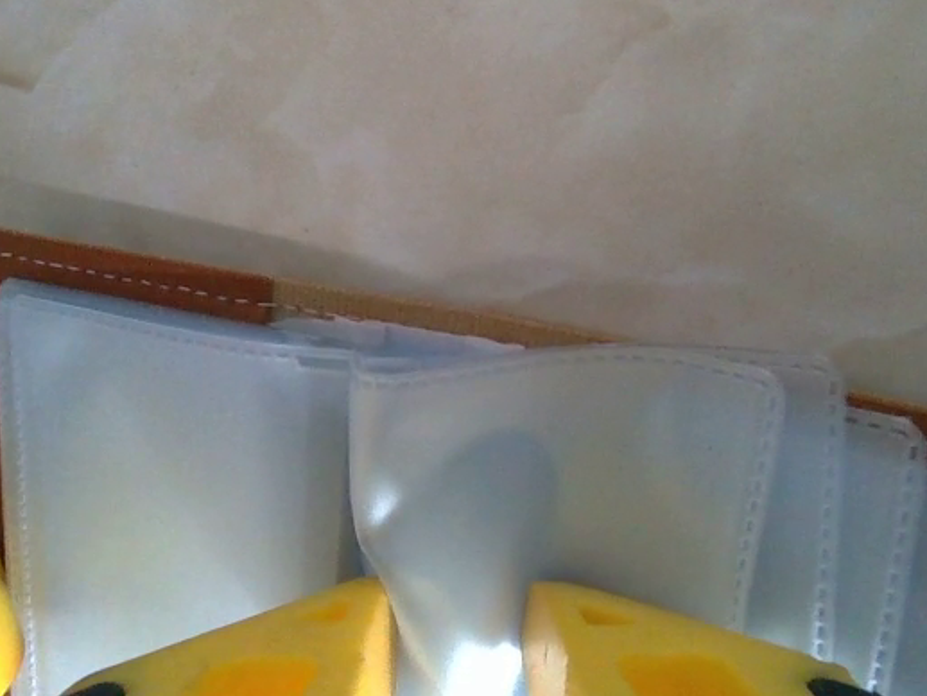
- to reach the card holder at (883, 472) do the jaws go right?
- Yes
